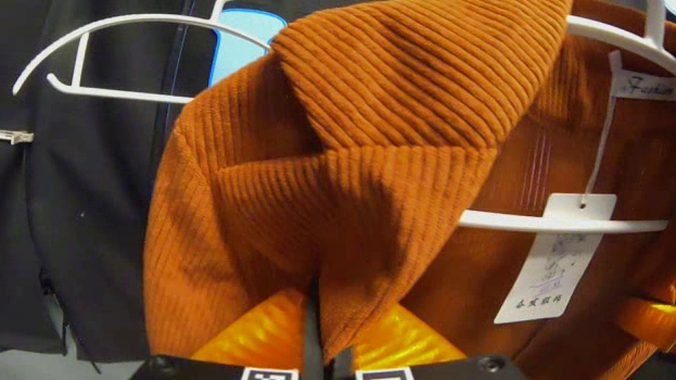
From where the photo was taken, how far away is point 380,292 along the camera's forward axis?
98 mm

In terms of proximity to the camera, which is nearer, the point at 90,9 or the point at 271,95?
the point at 271,95

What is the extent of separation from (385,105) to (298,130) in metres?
0.030

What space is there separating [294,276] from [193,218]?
45 millimetres

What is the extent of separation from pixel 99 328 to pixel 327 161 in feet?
4.267

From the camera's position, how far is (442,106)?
0.271ft

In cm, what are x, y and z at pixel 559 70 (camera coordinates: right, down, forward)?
(9.2, -5.0, 11.4)

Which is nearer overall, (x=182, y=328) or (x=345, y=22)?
(x=345, y=22)

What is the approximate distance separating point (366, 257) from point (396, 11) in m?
0.084

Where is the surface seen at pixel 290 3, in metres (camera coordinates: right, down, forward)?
(-0.096, -0.416, 0.591)

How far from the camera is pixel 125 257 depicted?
83.2 cm

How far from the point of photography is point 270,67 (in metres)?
0.103

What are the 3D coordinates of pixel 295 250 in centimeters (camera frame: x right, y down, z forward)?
(-1.4, 2.4, 11.9)

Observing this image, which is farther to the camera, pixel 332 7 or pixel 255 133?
pixel 332 7

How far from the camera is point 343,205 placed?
0.320 ft

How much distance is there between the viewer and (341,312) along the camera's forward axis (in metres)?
0.103

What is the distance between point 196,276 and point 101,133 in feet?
2.686

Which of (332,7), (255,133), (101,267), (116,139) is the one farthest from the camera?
(101,267)

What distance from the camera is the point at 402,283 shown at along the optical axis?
9.5cm

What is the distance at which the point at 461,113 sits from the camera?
0.267ft

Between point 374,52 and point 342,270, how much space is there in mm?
76

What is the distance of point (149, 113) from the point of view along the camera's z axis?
2.263 feet

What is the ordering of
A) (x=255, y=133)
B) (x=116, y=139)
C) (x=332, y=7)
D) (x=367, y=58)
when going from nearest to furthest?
(x=367, y=58) < (x=255, y=133) < (x=332, y=7) < (x=116, y=139)
